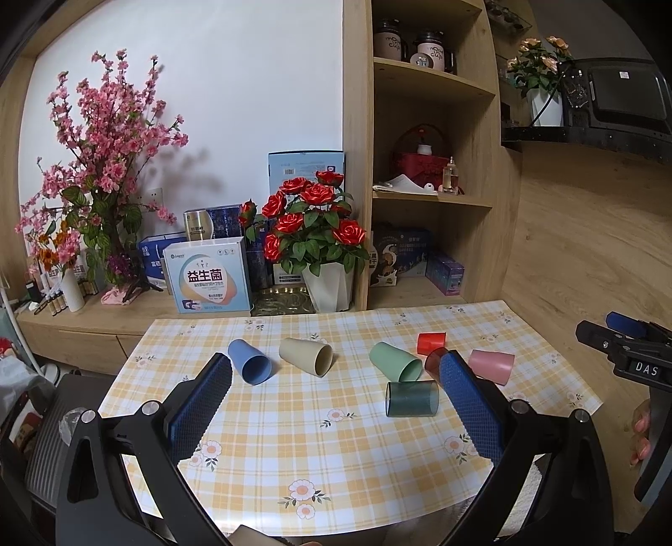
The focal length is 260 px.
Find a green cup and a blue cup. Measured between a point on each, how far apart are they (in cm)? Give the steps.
Green cup: pixel (395, 363), depth ≈ 48.2 cm
Blue cup: pixel (257, 368), depth ≈ 52.0 cm
Difference across the image ≈ 28.8 cm
Depth difference = 52.0 - 48.2 = 3.8 cm
Distance = sqrt(difference across the image^2 + depth difference^2) = sqrt(28.8^2 + 3.8^2) = 29.0 cm
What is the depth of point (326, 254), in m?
0.636
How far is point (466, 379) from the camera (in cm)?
8.5
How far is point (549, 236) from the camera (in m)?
0.567
